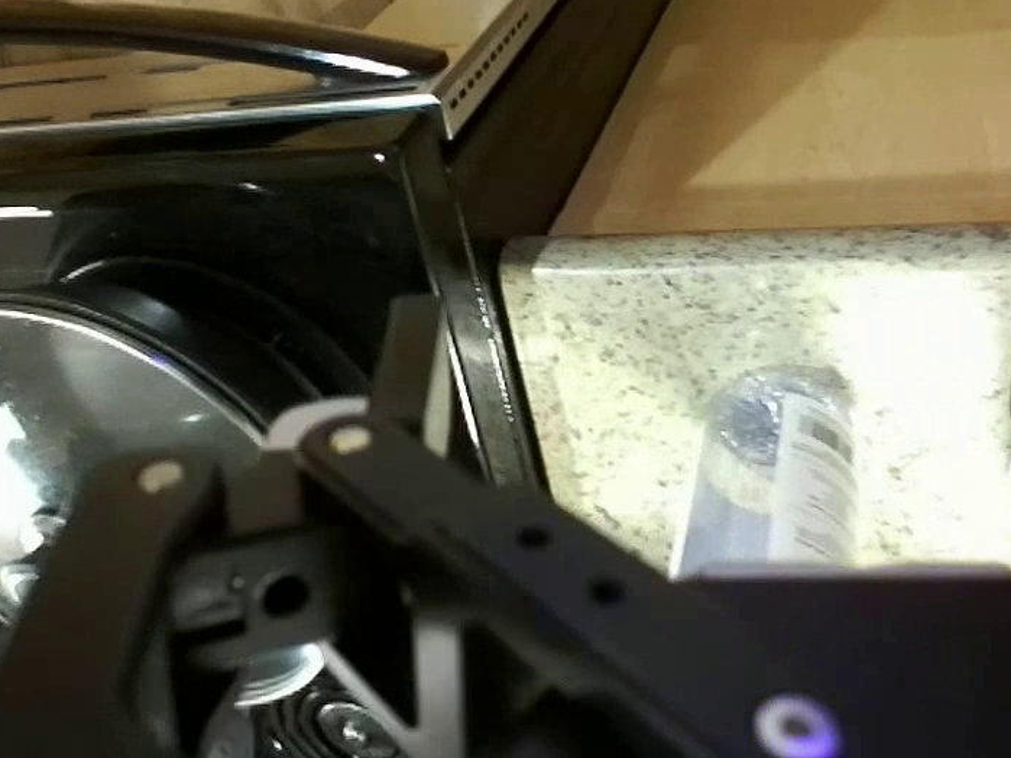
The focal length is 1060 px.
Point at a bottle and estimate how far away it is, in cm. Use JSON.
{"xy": [775, 466], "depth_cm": 46.5}
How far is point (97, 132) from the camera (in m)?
0.57
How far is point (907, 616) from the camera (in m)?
0.09
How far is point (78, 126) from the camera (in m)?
0.57
